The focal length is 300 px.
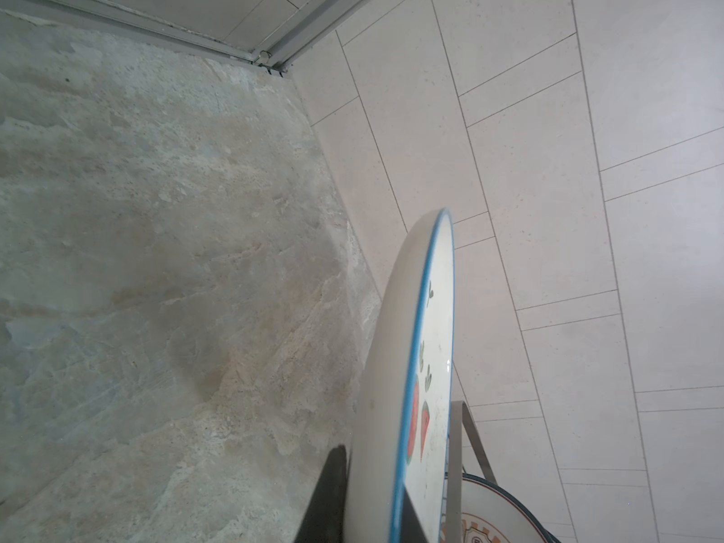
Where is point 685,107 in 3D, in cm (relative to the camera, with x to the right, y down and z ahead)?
(35.8, -16.9, 35.8)

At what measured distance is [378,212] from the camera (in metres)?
0.505

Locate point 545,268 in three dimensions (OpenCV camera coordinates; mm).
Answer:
(273, -3, 460)

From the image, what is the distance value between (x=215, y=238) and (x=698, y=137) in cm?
52.3

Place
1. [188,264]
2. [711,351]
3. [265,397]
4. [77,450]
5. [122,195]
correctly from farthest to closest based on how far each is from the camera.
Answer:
[711,351] → [265,397] → [188,264] → [122,195] → [77,450]

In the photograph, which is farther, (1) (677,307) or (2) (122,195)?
(1) (677,307)

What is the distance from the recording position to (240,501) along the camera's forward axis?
19.8 centimetres

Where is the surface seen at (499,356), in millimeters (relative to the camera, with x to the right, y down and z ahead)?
(240, 142, 533)

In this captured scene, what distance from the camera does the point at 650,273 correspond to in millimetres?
421

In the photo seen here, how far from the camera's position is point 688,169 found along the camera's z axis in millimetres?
374

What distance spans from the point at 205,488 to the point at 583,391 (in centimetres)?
57.6

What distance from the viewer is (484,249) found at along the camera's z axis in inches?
18.78

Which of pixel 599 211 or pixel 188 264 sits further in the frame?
pixel 599 211

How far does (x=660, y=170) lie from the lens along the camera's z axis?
0.383m

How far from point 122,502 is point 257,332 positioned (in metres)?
0.126

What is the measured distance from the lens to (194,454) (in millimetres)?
181

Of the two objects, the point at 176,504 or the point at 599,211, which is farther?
the point at 599,211

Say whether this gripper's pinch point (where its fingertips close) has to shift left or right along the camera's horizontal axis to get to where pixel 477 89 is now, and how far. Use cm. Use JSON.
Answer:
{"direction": "right", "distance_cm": 15.1}

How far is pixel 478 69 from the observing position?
40.2 cm

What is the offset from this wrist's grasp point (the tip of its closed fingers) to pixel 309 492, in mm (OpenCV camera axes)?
(-42, 126, 164)

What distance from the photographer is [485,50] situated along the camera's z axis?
39.3 cm

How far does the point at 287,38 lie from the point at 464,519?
2.005ft

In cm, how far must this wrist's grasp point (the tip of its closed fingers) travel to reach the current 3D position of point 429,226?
7.4

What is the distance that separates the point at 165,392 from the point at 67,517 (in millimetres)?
63

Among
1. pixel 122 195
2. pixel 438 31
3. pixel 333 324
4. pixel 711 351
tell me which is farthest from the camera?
pixel 711 351

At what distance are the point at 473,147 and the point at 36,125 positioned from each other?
0.434m

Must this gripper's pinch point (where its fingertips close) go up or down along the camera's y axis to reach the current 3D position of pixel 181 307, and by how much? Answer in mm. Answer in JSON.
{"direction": "up", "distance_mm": 33}
